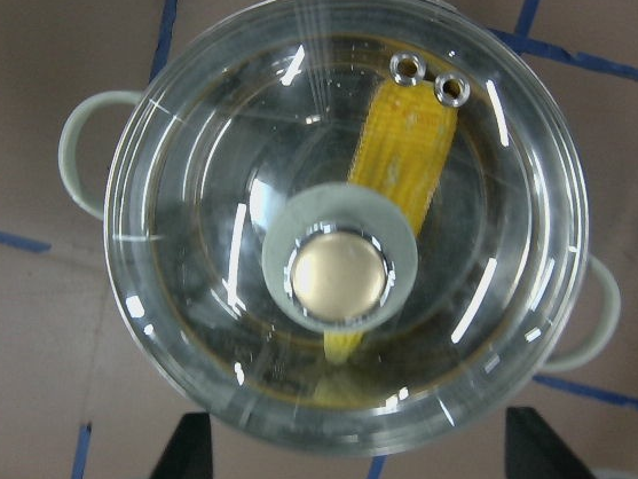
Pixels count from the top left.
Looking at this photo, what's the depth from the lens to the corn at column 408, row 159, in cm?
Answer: Somewhere near 30.0 cm.
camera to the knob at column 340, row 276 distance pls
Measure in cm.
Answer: 20.7 cm, roughly.
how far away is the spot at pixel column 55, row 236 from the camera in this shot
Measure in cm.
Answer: The depth is 41.7 cm.
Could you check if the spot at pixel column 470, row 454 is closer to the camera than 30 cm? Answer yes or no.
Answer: No
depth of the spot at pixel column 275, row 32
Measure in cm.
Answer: Estimated at 25.7 cm.
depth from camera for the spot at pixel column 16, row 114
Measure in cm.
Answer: Estimated at 39.9 cm.
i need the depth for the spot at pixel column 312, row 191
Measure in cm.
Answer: Depth: 22.5 cm.
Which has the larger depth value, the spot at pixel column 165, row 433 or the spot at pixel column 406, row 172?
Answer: the spot at pixel column 165, row 433
